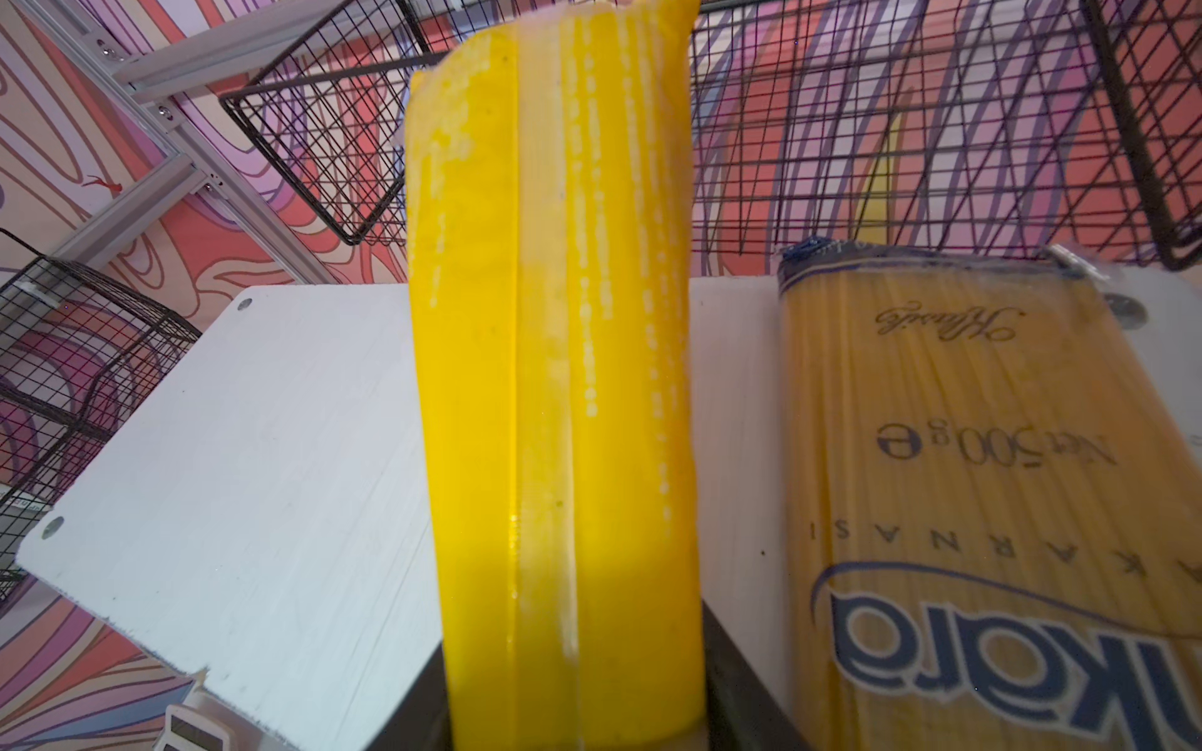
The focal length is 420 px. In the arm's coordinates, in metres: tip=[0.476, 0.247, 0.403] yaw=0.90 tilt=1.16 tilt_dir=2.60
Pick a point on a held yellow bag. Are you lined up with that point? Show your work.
Held yellow bag: pixel (553, 390)
Where the gripper would land if lowered vertically: (571, 614)
Error right in the picture ~ 0.013 m (measured in the arm's xy plane; from this camera angle, the point appears left of the landing spot)
Error up in the picture ~ 0.017 m
Picture right, in the arm's axes = (cos(yaw), sin(yaw)) = (cos(0.90), sin(0.90)) = (0.622, 0.783)
Picture up, in the arm's axes = (-sin(yaw), cos(yaw)) = (-0.783, 0.622)
Move = error right * picture right + error up * picture up = 0.013 * (0.622, 0.783) + 0.017 * (-0.783, 0.622) = (-0.005, 0.021) m
Goal = tip + move = (0.476, 0.247) + (-0.005, 0.021) = (0.471, 0.268) m
Length of the move = sqrt((-0.005)**2 + 0.021**2) = 0.022 m
Lined up (within 0.02 m)? 0.022 >= 0.02, so no
